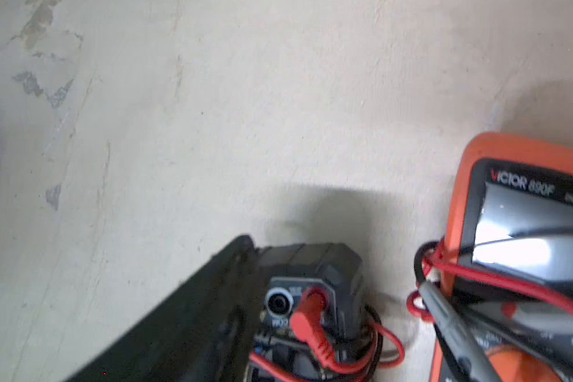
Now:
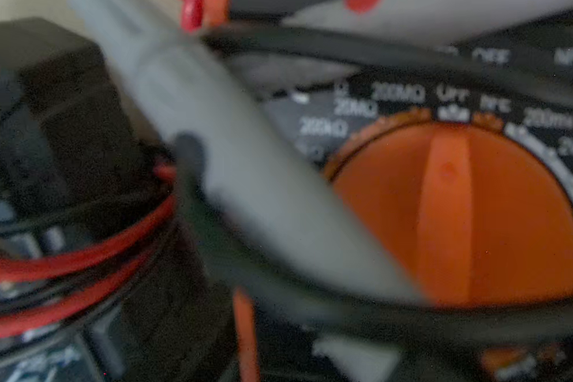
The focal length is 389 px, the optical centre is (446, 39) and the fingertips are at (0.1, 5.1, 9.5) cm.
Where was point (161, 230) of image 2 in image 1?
[371, 359]
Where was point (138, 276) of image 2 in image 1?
[364, 381]
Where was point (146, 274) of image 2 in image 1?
[366, 381]
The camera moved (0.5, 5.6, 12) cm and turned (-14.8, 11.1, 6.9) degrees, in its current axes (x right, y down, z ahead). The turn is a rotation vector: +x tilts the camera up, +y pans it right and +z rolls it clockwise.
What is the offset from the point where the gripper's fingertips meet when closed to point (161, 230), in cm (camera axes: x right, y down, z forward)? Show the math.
Same point in image 1: (371, 359)
Lens distortion: small
Without the rotation = (371, 359) rotated by (14.8, -11.1, -6.9) degrees = (337, 237)
Disparity in x = 337 - 161 = 176 px
Pixels from centre = 337 - 446 = -109 px
Depth = (focal length * move right - pixels from centre * move ahead) / disparity = (389 * 0.5 - (-109) * 12) / 176 = (194.5 - (-1308)) / 176 = 1502.5 / 176 = 8.5 cm
Right of the camera: about -6.3 cm
Down from the camera: about 3.9 cm
Offset = (right, down, depth) - fingertips = (-6.3, 3.9, 8.5) - (0.1, 5.1, 9.5) = (-6.4, -1.2, -1.0) cm
Between the fingers? no
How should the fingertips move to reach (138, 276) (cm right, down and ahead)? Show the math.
Same point in image 1: (364, 381)
Lens distortion: small
Without the rotation = (364, 381) rotated by (14.8, -11.1, -6.9) degrees = (334, 254)
Disparity in x = 334 - 138 = 196 px
Pixels from centre = 334 - 446 = -112 px
Depth = (focal length * move right - pixels from centre * move ahead) / disparity = (389 * 0.5 - (-112) * 12) / 196 = (194.5 - (-1344)) / 196 = 1538.5 / 196 = 7.8 cm
Right of the camera: about -6.2 cm
Down from the camera: about 4.4 cm
Offset = (right, down, depth) - fingertips = (-6.2, 4.4, 7.8) - (0.1, 5.1, 9.5) = (-6.3, -0.7, -1.7) cm
Between the fingers? no
